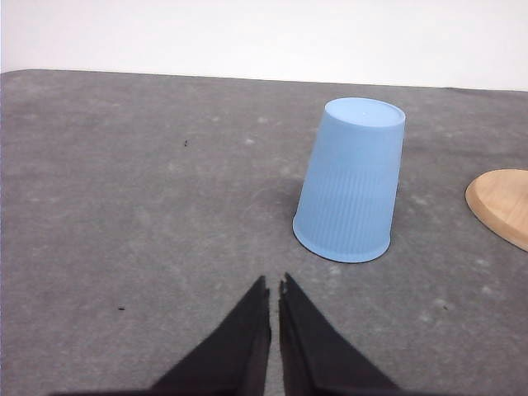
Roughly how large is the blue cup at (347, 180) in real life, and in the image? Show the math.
True size ≈ 12.7 cm
Edges: (337, 261), (359, 98)
Size in the image = sqrt((359 - 337)^2 + (261 - 98)^2) = 164 px
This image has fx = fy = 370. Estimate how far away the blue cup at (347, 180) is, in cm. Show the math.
Distance from the camera = focal length * true size / size in the image = 370 * 12.7 / 164 = 28.7 cm
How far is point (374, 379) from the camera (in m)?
0.071
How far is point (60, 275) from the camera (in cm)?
26.7
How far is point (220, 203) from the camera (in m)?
0.354
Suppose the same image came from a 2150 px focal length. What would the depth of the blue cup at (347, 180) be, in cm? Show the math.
Distance from the camera = focal length * true size / size in the image = 2150 * 12.7 / 164 = 166.5 cm
